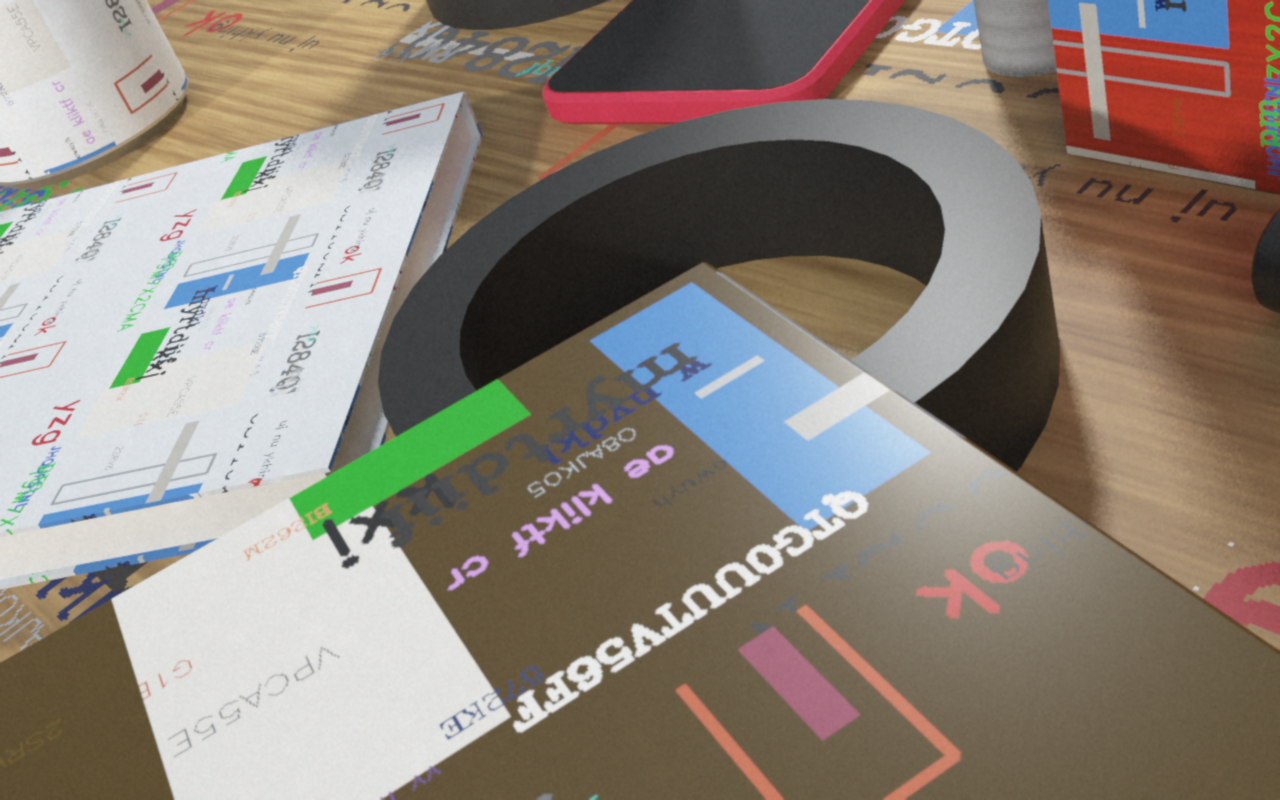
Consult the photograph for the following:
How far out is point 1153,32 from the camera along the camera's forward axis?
0.221m

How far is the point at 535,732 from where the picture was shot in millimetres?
102

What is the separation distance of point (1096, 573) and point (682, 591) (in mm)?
31

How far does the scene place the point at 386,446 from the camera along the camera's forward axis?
0.137 meters

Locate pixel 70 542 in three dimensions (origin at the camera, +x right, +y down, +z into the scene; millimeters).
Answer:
(-97, 24, 237)

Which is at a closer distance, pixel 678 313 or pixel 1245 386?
pixel 678 313

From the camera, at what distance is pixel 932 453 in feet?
0.370

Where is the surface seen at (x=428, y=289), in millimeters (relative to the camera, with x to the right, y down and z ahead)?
(-35, -18, 232)

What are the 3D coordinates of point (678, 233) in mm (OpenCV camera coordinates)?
(7, -30, 251)

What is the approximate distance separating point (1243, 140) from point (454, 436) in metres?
0.150

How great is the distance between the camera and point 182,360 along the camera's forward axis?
26.3 cm

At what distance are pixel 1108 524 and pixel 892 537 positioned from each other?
0.276 feet

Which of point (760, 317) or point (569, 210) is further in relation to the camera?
point (569, 210)

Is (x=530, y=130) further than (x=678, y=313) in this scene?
Yes

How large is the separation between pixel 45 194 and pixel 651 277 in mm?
220

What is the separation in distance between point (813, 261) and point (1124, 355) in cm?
6.2

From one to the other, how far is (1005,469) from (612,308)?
15.0 cm

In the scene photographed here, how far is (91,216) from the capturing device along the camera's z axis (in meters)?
0.334

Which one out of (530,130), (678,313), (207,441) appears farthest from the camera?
(530,130)

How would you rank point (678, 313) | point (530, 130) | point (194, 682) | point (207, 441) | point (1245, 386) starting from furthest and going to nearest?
point (530, 130) → point (207, 441) → point (1245, 386) → point (678, 313) → point (194, 682)

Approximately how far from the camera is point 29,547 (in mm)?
238

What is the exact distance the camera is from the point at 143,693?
118mm

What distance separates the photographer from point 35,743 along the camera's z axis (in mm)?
118
